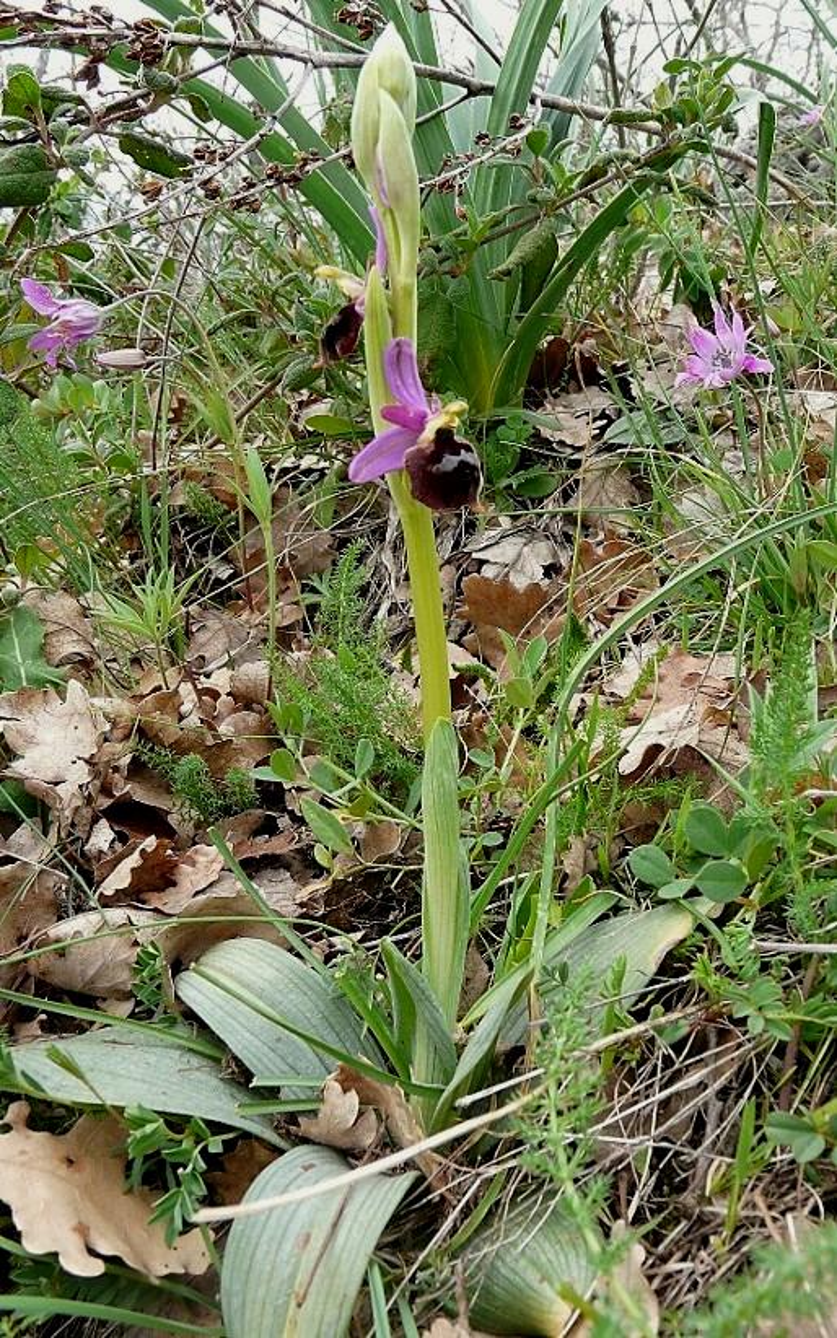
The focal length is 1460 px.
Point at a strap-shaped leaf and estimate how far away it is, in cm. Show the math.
Location: (276, 1013)
Edges: (192, 966), (380, 1066)
Apparent size = √((380 − 192)² + (1066 − 966)²) = 213 px
True size ≈ 4.2 cm
Distance from the camera = focal length × true size ÷ apparent size = 1460 × 4.2 ÷ 213 = 28.8 cm
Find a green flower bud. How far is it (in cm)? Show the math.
Location: (398, 176)
Edges: (385, 91), (412, 271)
Apparent size = √((412 − 385)² + (271 − 91)²) = 182 px
True size ≈ 3.2 cm
Distance from the camera = focal length × true size ÷ apparent size = 1460 × 3.2 ÷ 182 = 25.7 cm
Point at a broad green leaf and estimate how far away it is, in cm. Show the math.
Location: (559, 290)
Edges: (494, 401), (647, 173)
Apparent size = √((647 − 494)² + (401 − 173)²) = 275 px
True size ≈ 8.6 cm
Distance from the camera = focal length × true size ÷ apparent size = 1460 × 8.6 ÷ 275 = 45.7 cm
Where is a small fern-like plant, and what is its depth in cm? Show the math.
Location: (350, 687)
Edges: (324, 580), (383, 791)
Apparent size = √((383 − 324)² + (791 − 580)²) = 219 px
True size ≈ 5.5 cm
Distance from the camera = focal length × true size ÷ apparent size = 1460 × 5.5 ÷ 219 = 36.7 cm
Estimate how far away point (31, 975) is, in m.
0.32
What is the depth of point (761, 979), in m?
0.25
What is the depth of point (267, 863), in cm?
35.7
